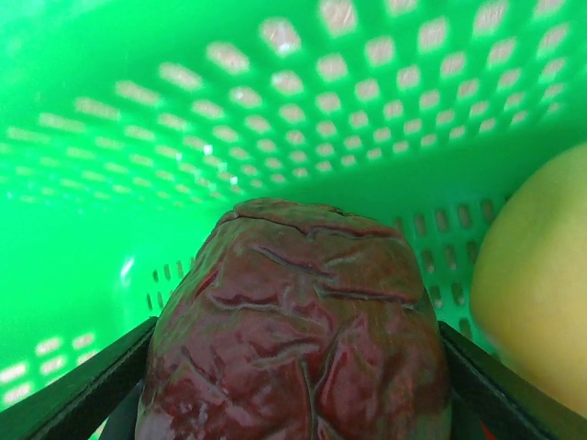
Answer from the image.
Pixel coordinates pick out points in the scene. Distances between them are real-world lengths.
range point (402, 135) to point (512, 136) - 3 cm.
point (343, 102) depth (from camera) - 7 cm.
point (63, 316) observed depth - 13 cm.
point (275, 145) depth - 8 cm.
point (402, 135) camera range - 9 cm.
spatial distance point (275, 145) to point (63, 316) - 11 cm.
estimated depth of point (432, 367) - 7 cm.
